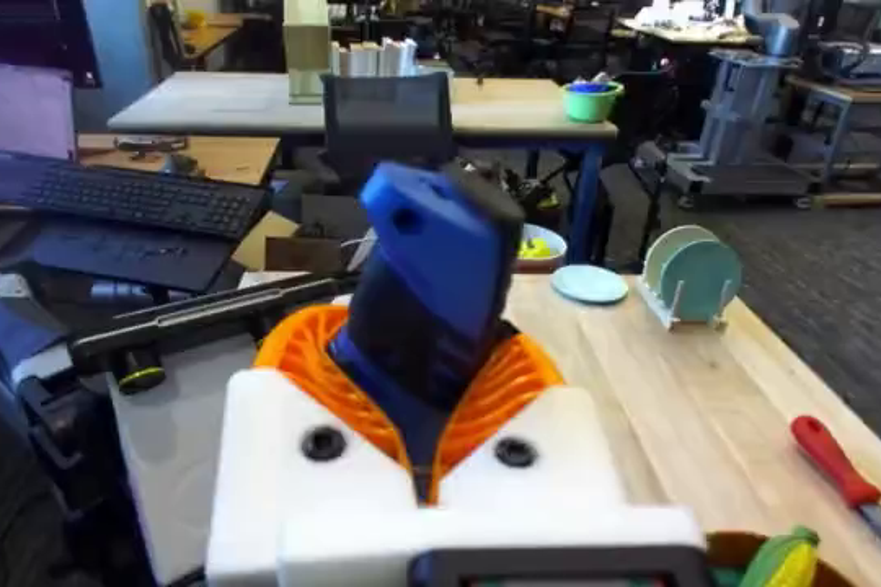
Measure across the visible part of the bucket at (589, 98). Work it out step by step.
Actual size ≈ 20.0 cm
Edges: (563, 101), (614, 101)
Size in the image = 614 − 563 = 51 px
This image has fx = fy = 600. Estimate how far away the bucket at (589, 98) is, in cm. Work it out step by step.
Distance = focal length × actual size / size in the image = 600 × 20.0 / 51 = 235.3 cm
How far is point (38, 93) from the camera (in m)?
1.56
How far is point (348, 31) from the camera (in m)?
4.26
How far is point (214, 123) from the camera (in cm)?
215.2
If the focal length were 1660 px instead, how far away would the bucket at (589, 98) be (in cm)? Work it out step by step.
Distance = focal length × actual size / size in the image = 1660 × 20.0 / 51 = 651.0 cm
